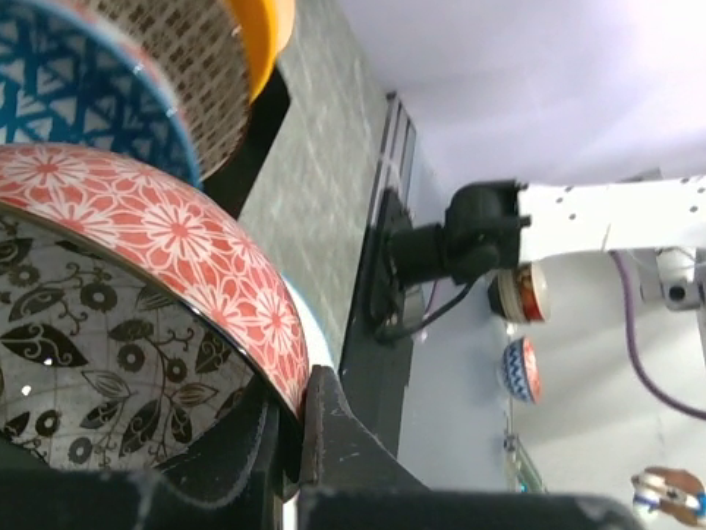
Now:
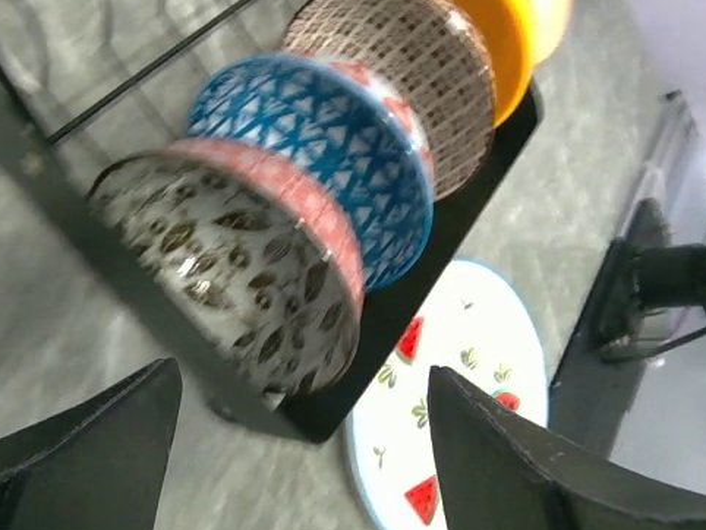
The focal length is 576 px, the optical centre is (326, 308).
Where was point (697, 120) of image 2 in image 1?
[413, 117]
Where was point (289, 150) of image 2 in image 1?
[2, 132]
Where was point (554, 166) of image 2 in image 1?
[304, 158]
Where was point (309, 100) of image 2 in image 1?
[19, 64]
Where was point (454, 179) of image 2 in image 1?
[215, 157]
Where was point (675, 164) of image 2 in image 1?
[403, 157]
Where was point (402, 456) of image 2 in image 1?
hidden
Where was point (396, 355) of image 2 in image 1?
hidden
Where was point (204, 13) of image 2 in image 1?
out of view
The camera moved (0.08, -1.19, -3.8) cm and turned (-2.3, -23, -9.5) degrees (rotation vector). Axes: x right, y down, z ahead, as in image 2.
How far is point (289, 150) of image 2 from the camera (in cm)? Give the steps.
Match in image 1: (2, 132)
Lens distortion: small
Corrected for the turn = (2, 132) rotated by (2.3, 23, 9.5) degrees = (289, 100)
Disparity in y = 100 - 150 = -50 px
Pixels from centre = 100 - 308 = -208 px
Depth = (focal length * move down - pixels from centre * move ahead) / disparity = (576 * (-1.19) - (-208) * (-3.8)) / (-50) = (-685.44 - 790.4) / (-50) = -1475.84 / (-50) = 29.5 cm
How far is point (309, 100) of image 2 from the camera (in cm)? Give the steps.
Match in image 1: (19, 64)
Lens distortion: small
Corrected for the turn = (19, 64) rotated by (2.3, 23, 9.5) degrees = (312, 38)
Disparity in y = 38 - 100 = -62 px
Pixels from centre = 38 - 308 = -270 px
Depth = (focal length * move down - pixels from centre * move ahead) / disparity = (576 * (-1.19) - (-270) * (-3.8)) / (-62) = (-685.44 - 1026) / (-62) = -1711.44 / (-62) = 27.6 cm
